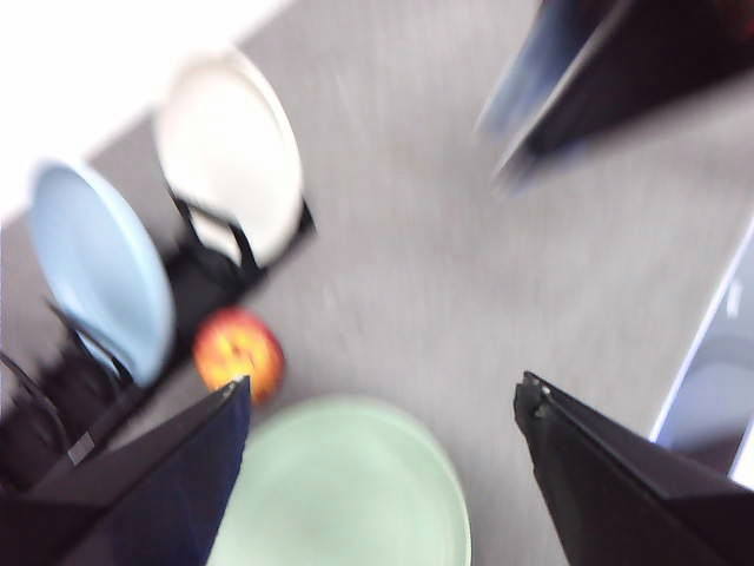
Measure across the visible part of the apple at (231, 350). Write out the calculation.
Actual size ~ 7.7 cm
Opposite edges: (196, 339), (284, 368)
Size in pixels = sqrt((284 - 196)**2 + (368 - 339)**2) = 93 px
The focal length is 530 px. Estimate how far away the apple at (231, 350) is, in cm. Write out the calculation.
Depth = focal length * actual size / size in pixels = 530 * 7.7 / 93 = 43.9 cm
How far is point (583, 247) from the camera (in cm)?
49.8
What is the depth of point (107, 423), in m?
0.47
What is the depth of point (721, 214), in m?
0.49
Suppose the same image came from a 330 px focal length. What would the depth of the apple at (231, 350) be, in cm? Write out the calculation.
Depth = focal length * actual size / size in pixels = 330 * 7.7 / 93 = 27.3 cm
